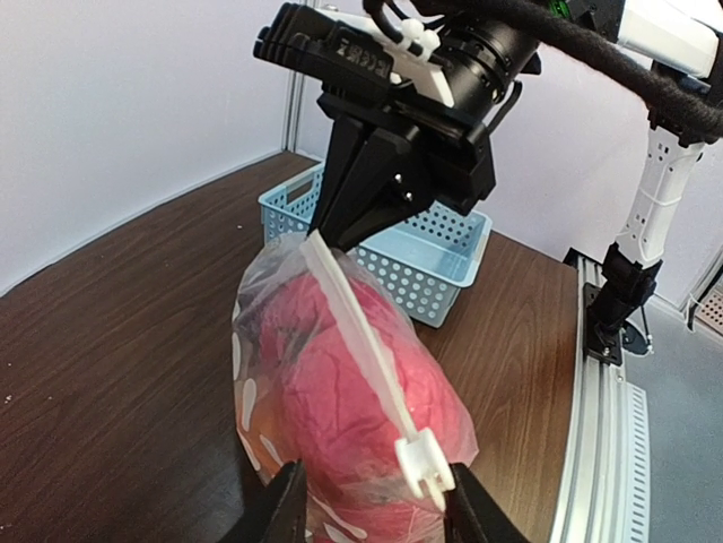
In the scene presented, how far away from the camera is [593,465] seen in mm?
341

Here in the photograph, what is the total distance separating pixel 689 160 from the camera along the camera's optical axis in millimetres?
319

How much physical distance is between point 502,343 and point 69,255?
63.1 cm

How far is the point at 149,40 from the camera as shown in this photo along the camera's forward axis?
43.3 centimetres

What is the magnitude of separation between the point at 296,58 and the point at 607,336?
581 mm

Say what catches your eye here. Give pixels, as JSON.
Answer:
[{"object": "white zip slider", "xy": [425, 463]}]

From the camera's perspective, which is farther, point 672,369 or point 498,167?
point 498,167

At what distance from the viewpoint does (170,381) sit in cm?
33.8

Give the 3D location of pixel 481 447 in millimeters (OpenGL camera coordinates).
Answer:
(112, -167, -350)

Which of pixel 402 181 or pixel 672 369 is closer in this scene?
pixel 402 181

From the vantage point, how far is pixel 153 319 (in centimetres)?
39.4

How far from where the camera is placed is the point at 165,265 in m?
0.467

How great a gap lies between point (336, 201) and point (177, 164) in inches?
22.25

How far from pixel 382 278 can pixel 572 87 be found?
516mm

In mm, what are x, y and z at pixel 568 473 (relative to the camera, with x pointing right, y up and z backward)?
(210, -202, -332)

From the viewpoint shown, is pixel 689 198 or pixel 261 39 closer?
pixel 261 39

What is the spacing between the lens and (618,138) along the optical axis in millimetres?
579

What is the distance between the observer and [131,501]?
237 mm
